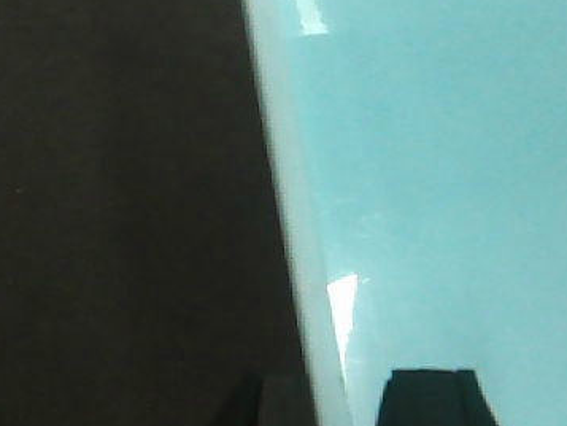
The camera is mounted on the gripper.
The spot at pixel (350,369) and the spot at pixel (461,110): distance in metres?
0.077 metres
camera to the spot at pixel (350,369) distance pls
Report lengths in metres.
0.190 metres
Camera distance of the spot at pixel (235,350) in metres?
0.436 metres
